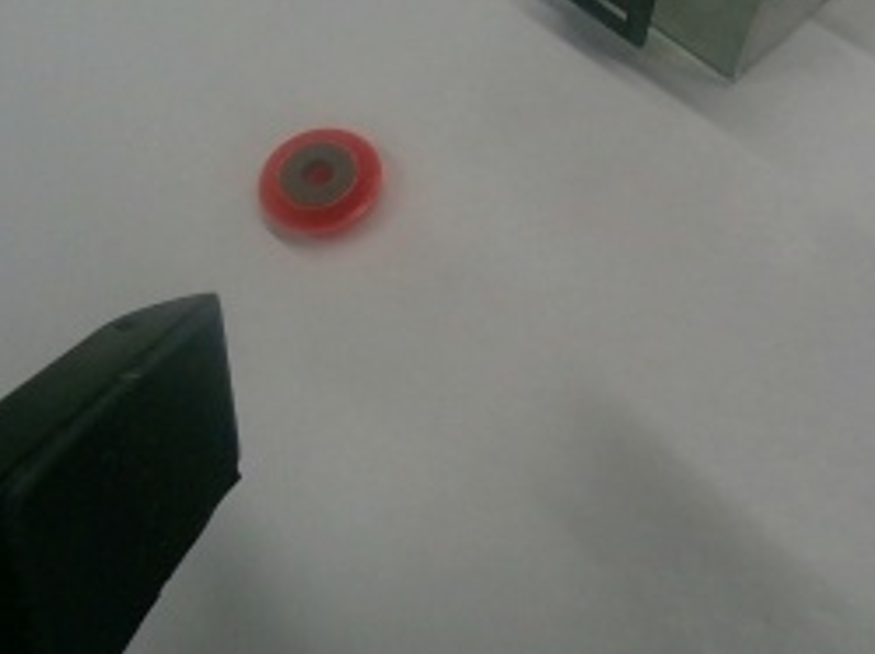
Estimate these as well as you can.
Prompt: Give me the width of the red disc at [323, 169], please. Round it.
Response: 3 cm

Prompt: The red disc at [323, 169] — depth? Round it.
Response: 18 cm

